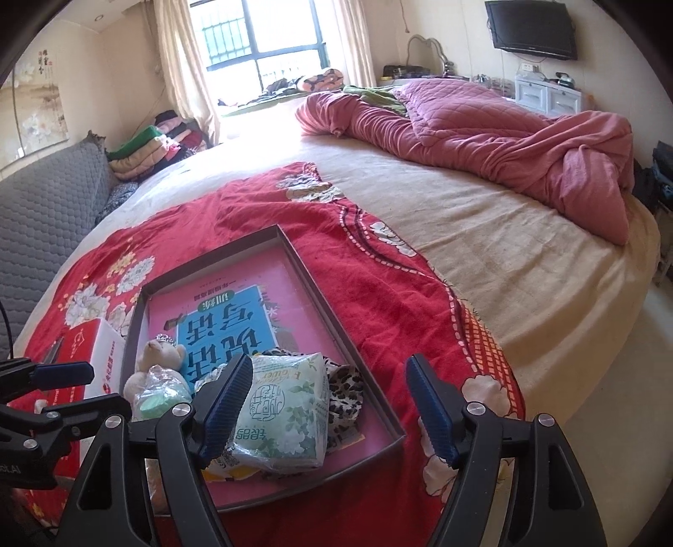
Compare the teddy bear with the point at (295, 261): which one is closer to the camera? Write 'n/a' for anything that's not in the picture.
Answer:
The teddy bear
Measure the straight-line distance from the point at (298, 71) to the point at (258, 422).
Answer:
3912 millimeters
